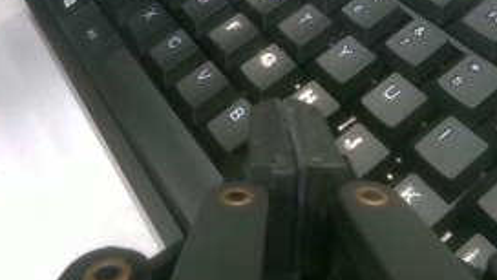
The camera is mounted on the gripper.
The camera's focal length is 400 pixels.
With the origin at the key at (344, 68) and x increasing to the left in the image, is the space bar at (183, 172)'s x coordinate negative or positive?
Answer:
Positive.
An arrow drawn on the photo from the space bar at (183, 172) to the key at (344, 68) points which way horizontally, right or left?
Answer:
Right.
